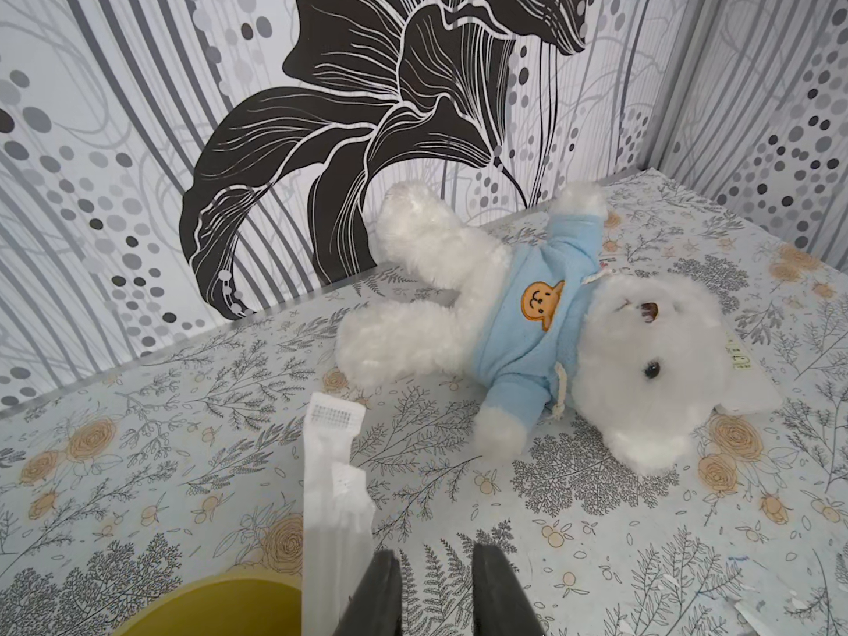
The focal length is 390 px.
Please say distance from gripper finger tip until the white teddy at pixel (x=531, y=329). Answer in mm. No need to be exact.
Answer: 233 millimeters
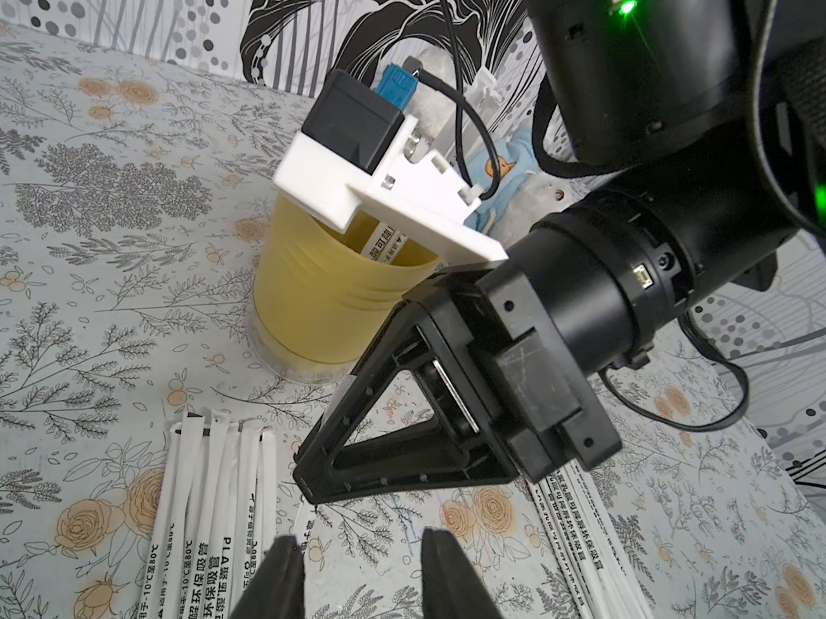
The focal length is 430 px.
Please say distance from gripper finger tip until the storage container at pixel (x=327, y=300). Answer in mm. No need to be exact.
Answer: 177 millimeters
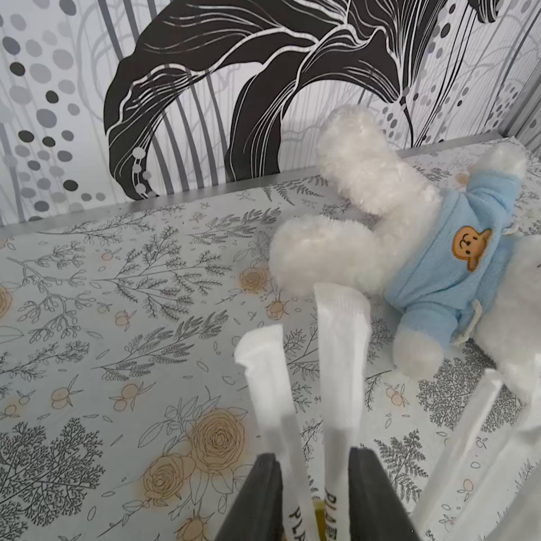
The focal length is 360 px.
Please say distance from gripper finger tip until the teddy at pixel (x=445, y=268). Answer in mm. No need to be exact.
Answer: 253 millimeters
